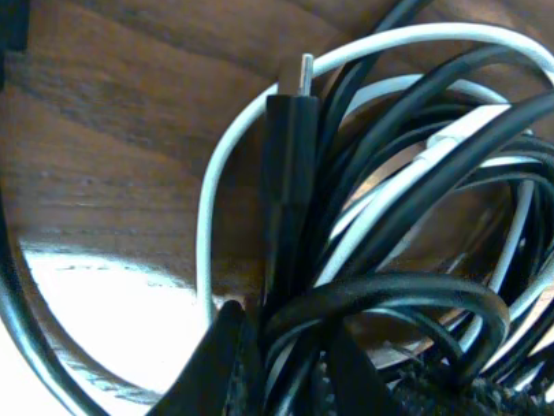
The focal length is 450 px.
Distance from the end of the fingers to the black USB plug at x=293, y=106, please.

1.9 in.

